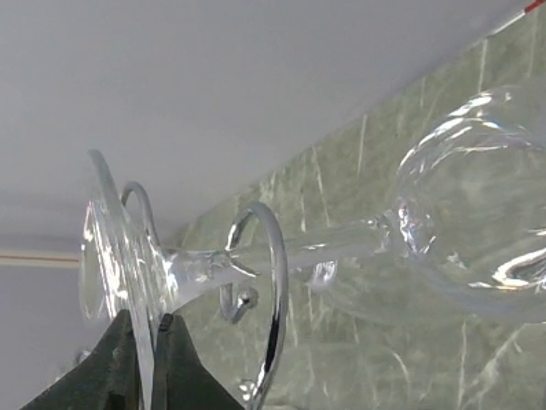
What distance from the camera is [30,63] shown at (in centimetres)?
52.4

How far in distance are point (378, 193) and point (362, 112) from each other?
9.6cm

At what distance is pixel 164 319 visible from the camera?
13.0 cm

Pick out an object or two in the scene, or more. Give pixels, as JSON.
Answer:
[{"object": "wine glass", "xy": [523, 208]}]

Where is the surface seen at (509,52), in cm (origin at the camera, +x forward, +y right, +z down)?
(51.9, 18.5, -12.0)

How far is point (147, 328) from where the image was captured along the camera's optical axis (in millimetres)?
123

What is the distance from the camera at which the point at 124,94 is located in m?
0.596

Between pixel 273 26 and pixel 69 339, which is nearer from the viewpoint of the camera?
pixel 273 26

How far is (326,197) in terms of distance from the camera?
70.3 cm

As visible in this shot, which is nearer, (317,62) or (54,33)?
(54,33)

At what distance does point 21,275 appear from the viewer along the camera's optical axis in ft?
3.419

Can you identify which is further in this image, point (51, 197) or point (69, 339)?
point (69, 339)

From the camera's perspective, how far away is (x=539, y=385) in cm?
46.2

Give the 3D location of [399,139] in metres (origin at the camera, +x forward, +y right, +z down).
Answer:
(0.615, 0.120, -0.063)

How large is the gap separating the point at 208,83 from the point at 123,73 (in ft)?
0.274

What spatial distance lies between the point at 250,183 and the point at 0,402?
586 millimetres

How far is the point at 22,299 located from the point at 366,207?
27.40 inches

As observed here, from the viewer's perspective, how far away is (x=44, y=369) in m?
1.015
